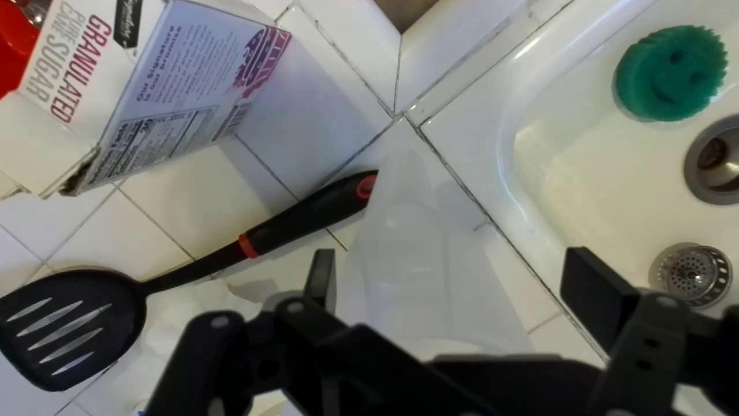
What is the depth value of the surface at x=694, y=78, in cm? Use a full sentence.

The distance from the camera to the surface at x=694, y=78 is 45.5 centimetres.

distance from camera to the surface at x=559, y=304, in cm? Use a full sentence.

The surface at x=559, y=304 appears at a camera distance of 37.1 centimetres.

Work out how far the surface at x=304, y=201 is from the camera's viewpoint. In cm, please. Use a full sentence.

Measured from the camera, the surface at x=304, y=201 is 33.5 centimetres away.

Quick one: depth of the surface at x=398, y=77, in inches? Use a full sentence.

The camera is separated from the surface at x=398, y=77 by 12.5 inches.

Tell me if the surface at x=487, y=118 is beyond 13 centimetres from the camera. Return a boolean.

true

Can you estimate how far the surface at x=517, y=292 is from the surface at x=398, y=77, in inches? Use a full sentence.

The surface at x=517, y=292 lies at a distance from the surface at x=398, y=77 of about 8.2 inches.

